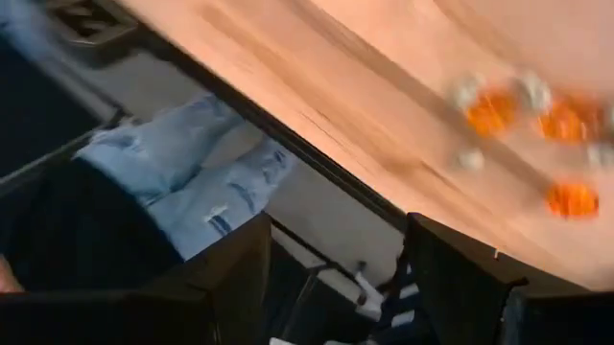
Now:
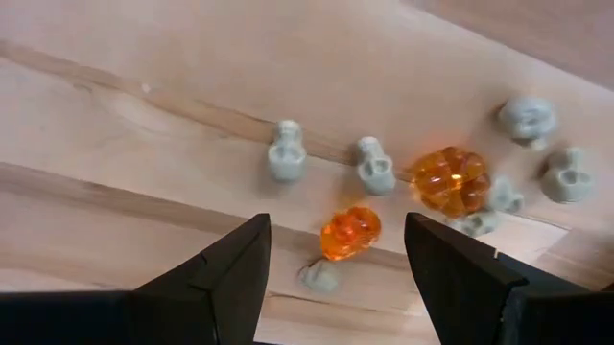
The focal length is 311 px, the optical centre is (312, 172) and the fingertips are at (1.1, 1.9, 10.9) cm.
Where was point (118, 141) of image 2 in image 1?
[399, 18]
